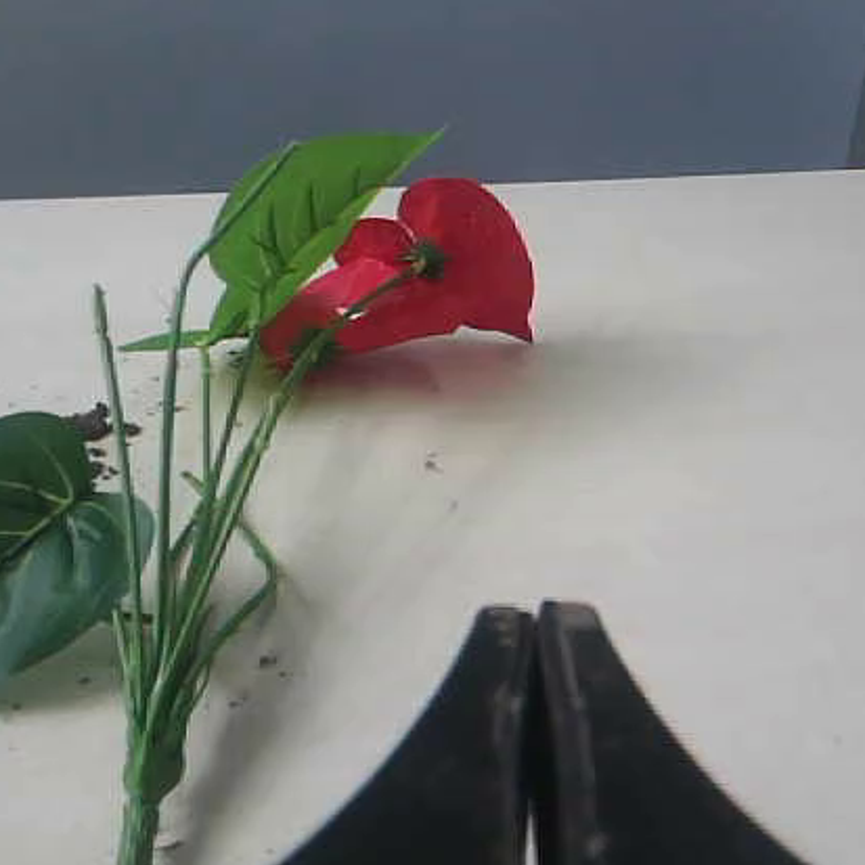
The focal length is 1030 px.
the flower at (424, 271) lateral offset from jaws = left: 0.049 m
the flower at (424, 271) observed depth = 0.474 m
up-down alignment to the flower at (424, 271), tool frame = down: 0.036 m
